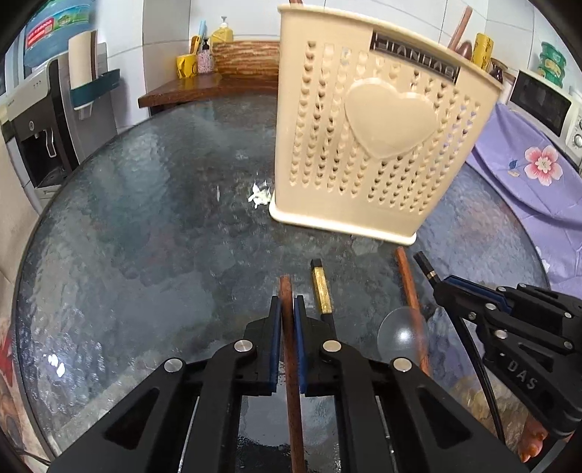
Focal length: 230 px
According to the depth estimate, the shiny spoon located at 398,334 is 126 mm from the camera.
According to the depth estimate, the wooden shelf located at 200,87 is 532 mm from the camera.
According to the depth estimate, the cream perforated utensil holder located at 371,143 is 123 mm from the camera.
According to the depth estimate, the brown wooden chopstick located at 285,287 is 136 mm from the camera.
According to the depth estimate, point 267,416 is 92 mm from the camera.
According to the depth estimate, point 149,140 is 278 mm from the camera.
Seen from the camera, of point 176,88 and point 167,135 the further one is point 176,88.
